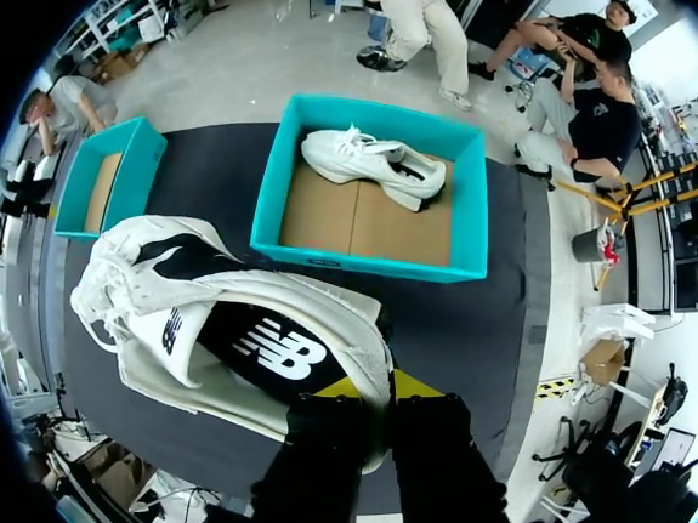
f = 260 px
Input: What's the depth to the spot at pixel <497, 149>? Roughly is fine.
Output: approximately 141 centimeters
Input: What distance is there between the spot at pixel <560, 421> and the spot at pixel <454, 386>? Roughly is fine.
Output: approximately 185 centimeters
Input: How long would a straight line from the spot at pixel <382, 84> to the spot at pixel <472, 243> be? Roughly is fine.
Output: approximately 157 centimeters
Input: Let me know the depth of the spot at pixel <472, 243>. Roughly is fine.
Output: approximately 42 centimeters
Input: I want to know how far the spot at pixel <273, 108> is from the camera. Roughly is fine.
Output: approximately 137 centimeters
